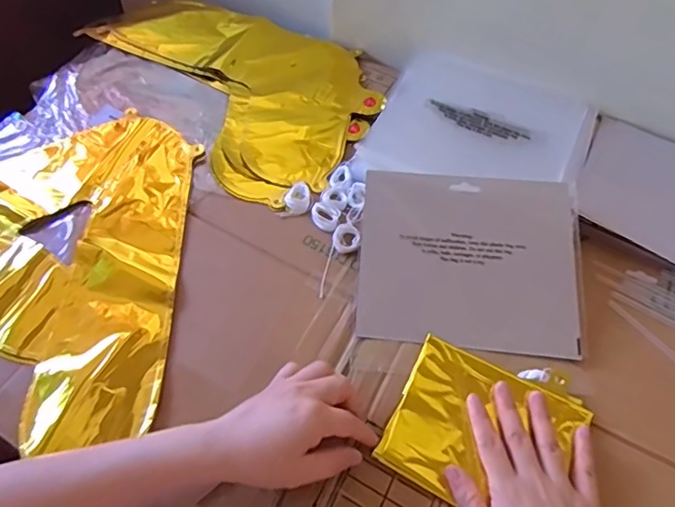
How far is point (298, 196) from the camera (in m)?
0.559
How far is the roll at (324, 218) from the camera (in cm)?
55.0
